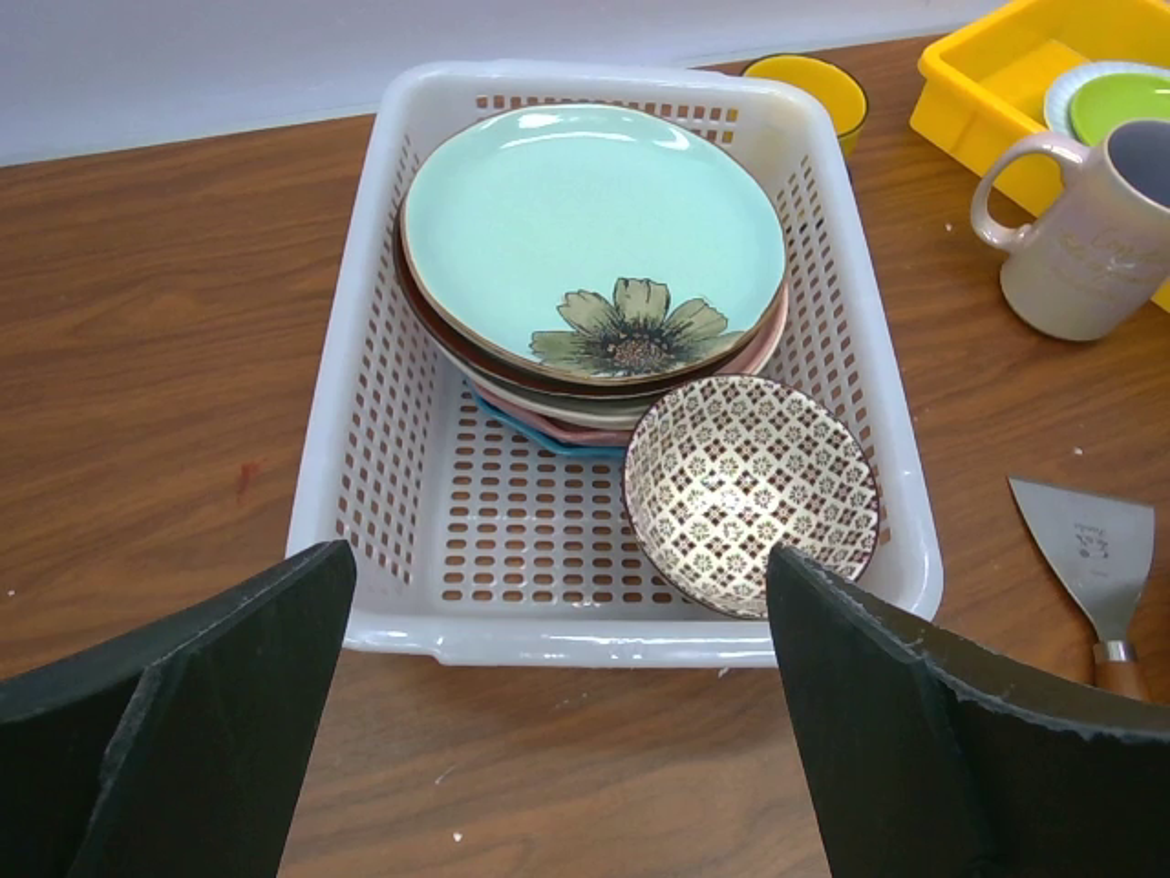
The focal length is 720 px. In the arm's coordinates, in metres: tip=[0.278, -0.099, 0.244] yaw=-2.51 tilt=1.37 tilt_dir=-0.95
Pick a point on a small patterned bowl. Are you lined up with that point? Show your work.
Small patterned bowl: pixel (741, 467)
Going straight down, the gripper lands at: (554, 732)
Offset right in the picture: about 0.092 m
Offset up in the picture: about 0.121 m
Picture right, in the arm's axes = (cos(yaw), sin(yaw)) = (cos(-2.51), sin(-2.51)) = (-0.807, -0.590)
Picture up, in the arm's axes = (-sin(yaw), cos(yaw)) = (0.590, -0.807)
Move = offset right * picture right + offset up * picture up = 0.092 * (-0.807, -0.590) + 0.121 * (0.590, -0.807) = (-0.003, -0.152) m
New position = tip + move = (0.278, -0.099) + (-0.003, -0.152) = (0.275, -0.251) m
Length of the move = sqrt((-0.003)^2 + (-0.152)^2) = 0.152 m
Lined up (within 0.02 m)? 0.152 >= 0.02, so no
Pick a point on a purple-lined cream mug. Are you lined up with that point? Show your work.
Purple-lined cream mug: pixel (1090, 260)
Going straight down, the gripper lands at: (554, 732)
Offset right in the picture: about 0.322 m
Offset up in the picture: about 0.261 m
Picture right, in the arm's axes = (cos(yaw), sin(yaw)) = (cos(-2.51), sin(-2.51)) = (-0.807, -0.590)
Picture up, in the arm's axes = (-sin(yaw), cos(yaw)) = (0.590, -0.807)
Move = offset right * picture right + offset up * picture up = 0.322 * (-0.807, -0.590) + 0.261 * (0.590, -0.807) = (-0.106, -0.401) m
New position = tip + move = (0.278, -0.099) + (-0.106, -0.401) = (0.172, -0.500) m
Length of the move = sqrt((-0.106)^2 + (-0.401)^2) = 0.415 m
Lined up (within 0.02 m)? 0.415 >= 0.02, so no
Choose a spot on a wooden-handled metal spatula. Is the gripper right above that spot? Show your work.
Wooden-handled metal spatula: pixel (1094, 538)
Going straight down, the gripper lands at: (554, 732)
Offset right in the picture: about 0.314 m
Offset up in the picture: about 0.106 m
Picture right, in the arm's axes = (cos(yaw), sin(yaw)) = (cos(-2.51), sin(-2.51)) = (-0.807, -0.590)
Picture up, in the arm's axes = (-sin(yaw), cos(yaw)) = (0.590, -0.807)
Move = offset right * picture right + offset up * picture up = 0.314 * (-0.807, -0.590) + 0.106 * (0.590, -0.807) = (-0.191, -0.271) m
New position = tip + move = (0.278, -0.099) + (-0.191, -0.271) = (0.087, -0.370) m
Length of the move = sqrt((-0.191)^2 + (-0.271)^2) = 0.332 m
Lined up (within 0.02 m)? 0.332 >= 0.02, so no
